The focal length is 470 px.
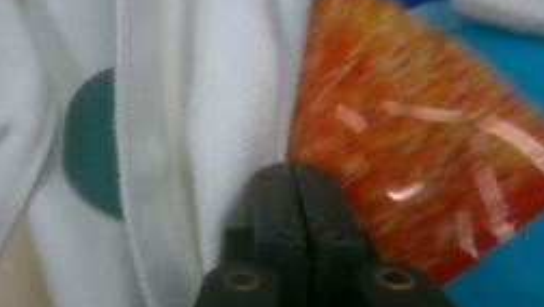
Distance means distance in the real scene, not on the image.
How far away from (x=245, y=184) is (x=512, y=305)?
0.170 feet

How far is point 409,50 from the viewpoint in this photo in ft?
0.343

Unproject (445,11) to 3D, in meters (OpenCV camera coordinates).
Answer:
(0.038, -0.031, 0.107)

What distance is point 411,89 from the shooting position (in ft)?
0.330

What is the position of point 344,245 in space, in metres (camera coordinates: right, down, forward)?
(0.011, 0.014, 0.073)

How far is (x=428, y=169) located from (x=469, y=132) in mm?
10

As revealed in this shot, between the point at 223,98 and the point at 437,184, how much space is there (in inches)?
1.76

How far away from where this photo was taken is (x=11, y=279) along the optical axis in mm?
170

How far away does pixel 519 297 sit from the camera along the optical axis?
8.2cm

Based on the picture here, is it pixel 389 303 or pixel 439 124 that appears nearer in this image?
pixel 389 303

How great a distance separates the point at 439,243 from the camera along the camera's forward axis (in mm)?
89

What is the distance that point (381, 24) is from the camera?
10.9cm

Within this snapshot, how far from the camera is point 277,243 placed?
0.244 feet

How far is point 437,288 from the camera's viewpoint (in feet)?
0.220

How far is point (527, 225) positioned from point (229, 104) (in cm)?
5.8
